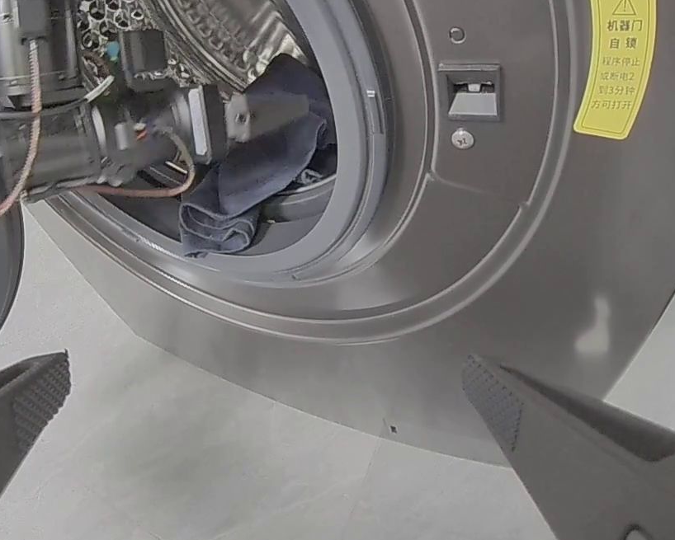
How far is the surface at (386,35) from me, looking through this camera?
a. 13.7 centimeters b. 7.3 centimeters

a

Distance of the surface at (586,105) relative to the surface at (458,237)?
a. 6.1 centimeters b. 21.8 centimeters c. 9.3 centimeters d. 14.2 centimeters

c

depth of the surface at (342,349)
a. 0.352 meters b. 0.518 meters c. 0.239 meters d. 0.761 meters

a

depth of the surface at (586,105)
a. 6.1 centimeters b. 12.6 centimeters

b

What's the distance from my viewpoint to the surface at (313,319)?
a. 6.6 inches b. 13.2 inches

b

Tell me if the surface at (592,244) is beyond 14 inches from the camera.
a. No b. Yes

a

